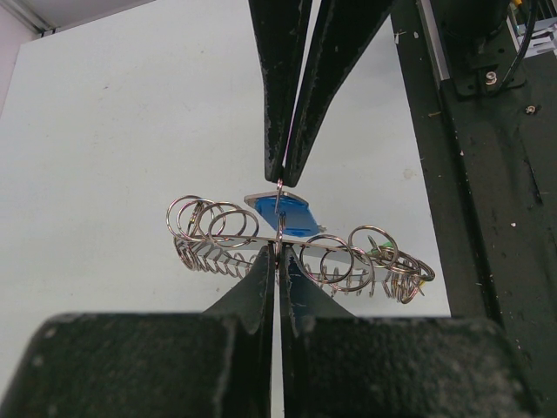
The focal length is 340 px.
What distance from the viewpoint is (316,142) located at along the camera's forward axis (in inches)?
16.86

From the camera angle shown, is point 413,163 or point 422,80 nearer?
point 413,163

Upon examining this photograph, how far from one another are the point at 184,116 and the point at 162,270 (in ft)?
0.753

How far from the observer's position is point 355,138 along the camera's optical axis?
16.33 inches

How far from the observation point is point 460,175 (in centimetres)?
37.2

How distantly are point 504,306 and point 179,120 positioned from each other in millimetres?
465

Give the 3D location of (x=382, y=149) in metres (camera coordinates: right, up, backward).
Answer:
(0.119, 0.074, -0.401)

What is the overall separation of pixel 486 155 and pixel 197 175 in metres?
0.352

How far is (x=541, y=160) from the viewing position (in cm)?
34.3

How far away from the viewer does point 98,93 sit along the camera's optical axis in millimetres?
576

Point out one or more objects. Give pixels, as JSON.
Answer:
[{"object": "blue-tagged key", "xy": [291, 218]}, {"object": "keyring", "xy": [218, 228]}]

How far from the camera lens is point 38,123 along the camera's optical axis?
0.595 metres

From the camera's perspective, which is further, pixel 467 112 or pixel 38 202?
pixel 38 202

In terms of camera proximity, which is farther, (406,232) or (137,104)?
(137,104)

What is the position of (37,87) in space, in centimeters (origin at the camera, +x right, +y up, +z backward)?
(-45.5, 23.2, -62.8)

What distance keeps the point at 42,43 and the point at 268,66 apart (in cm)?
79.7

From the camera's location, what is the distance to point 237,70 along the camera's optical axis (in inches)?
19.92

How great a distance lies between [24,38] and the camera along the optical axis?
70.1 centimetres
